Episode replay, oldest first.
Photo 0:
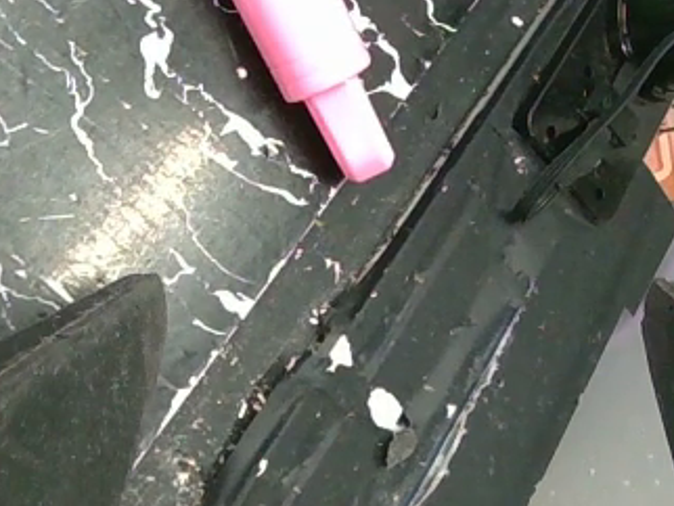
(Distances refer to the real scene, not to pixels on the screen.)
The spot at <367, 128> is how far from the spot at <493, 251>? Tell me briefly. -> I'd say 3.8 inches.
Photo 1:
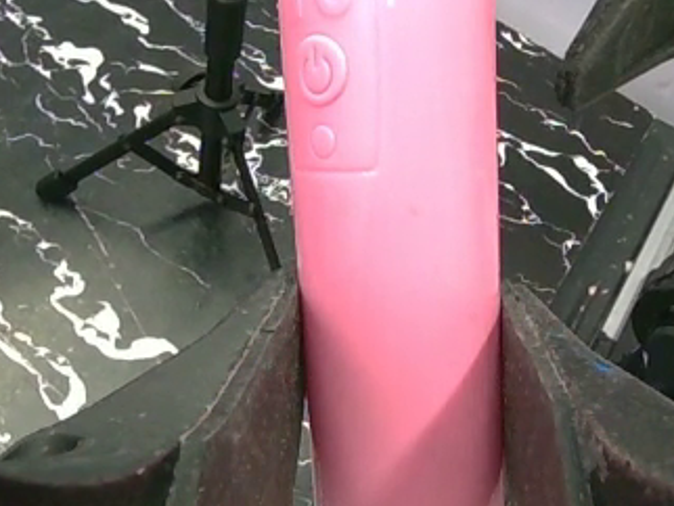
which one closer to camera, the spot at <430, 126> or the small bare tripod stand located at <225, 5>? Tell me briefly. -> The spot at <430, 126> is nearer the lens.
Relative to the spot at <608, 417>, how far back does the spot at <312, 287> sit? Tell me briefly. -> The spot at <312, 287> is 1.8 inches farther back.
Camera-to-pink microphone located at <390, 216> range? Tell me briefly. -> The depth is 4.6 inches.
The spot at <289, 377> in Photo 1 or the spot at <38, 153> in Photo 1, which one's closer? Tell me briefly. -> The spot at <289, 377> in Photo 1 is closest.
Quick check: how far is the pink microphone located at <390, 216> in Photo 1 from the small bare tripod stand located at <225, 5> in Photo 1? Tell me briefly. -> Best guess: 11.2 inches.
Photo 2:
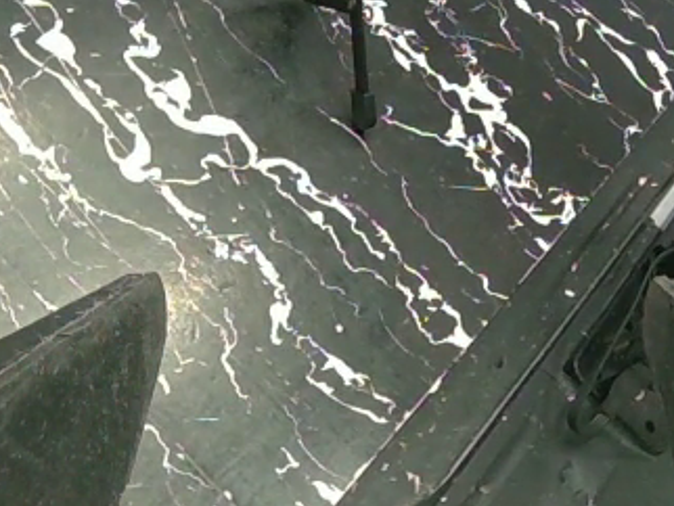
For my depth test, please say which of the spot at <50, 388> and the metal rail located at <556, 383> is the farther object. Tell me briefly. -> The metal rail located at <556, 383>, it's more distant.
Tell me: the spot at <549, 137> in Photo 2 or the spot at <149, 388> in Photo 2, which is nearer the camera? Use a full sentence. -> The spot at <149, 388> in Photo 2 is closer to the camera.
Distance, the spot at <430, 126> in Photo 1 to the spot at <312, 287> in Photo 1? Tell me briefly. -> The distance is about 1.2 inches.
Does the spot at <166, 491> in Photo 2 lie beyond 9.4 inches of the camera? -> yes
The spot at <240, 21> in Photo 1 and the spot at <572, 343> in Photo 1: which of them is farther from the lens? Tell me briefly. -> The spot at <240, 21> in Photo 1, by depth.
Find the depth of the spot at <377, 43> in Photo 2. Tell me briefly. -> Estimated at 19.2 inches.
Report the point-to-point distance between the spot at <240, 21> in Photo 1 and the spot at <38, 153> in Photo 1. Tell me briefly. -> Approximately 7.4 inches.
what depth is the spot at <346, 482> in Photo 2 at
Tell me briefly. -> Roughly 14.8 inches.
